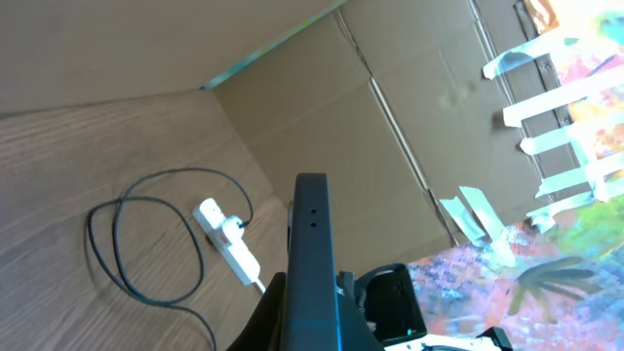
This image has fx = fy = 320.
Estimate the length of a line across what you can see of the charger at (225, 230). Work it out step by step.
True span ≈ 20.6 cm
Edge pixels: (204, 201), (258, 274)
Span in pixels = √((258 − 204)² + (274 − 201)²) = 91 px
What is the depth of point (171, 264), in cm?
54.9
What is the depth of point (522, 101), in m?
0.865
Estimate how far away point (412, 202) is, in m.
0.994
